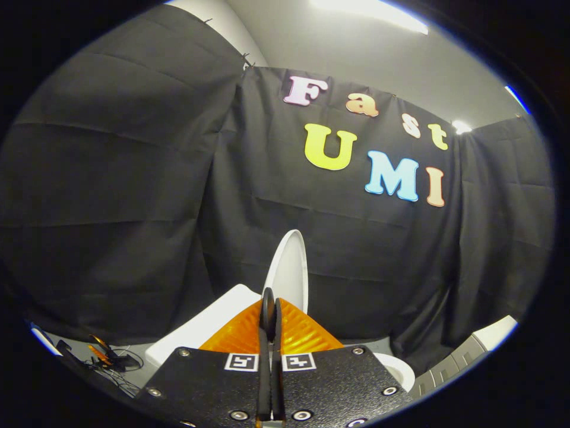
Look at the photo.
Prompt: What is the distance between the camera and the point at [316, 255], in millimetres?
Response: 1012 millimetres.

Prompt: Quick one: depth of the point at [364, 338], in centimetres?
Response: 103.1 centimetres or so.

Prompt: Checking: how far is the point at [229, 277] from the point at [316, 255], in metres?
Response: roughly 0.496 metres

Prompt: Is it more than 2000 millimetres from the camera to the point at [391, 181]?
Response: no

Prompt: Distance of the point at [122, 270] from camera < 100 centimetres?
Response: yes

